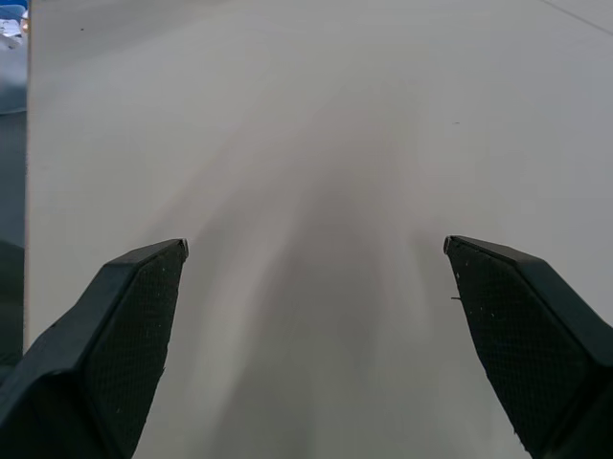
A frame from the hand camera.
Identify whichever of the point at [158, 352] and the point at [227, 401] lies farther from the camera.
The point at [227, 401].
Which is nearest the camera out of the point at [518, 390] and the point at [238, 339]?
The point at [518, 390].
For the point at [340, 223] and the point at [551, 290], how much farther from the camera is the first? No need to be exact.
8 centimeters.
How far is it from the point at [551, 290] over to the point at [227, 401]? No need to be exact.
8 centimeters.
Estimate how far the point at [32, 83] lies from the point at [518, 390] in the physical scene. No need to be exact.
25 centimeters.
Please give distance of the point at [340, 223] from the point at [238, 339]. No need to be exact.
6 centimeters.
